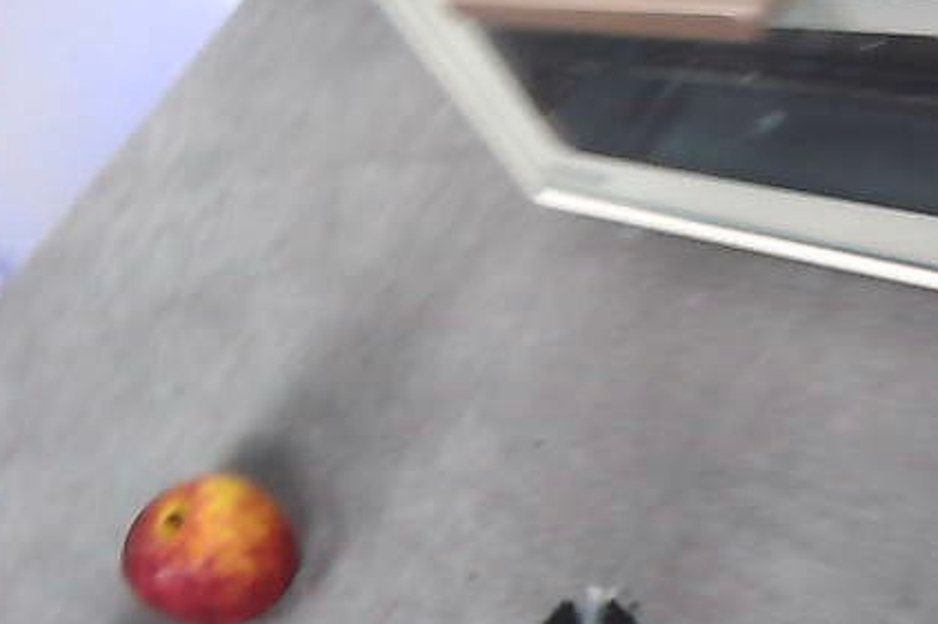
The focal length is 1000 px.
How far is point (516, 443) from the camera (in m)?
0.498
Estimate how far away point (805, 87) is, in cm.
34.7
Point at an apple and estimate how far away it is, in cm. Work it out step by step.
Pixel: (210, 547)
Edges: (155, 497), (268, 610)
Size in the image = sqrt((268 - 155)^2 + (610 - 497)^2) = 160 px
Real size: about 7.8 cm
Depth = focal length * real size / size in the image = 1000 * 7.8 / 160 = 48.8 cm
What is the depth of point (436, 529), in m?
0.493
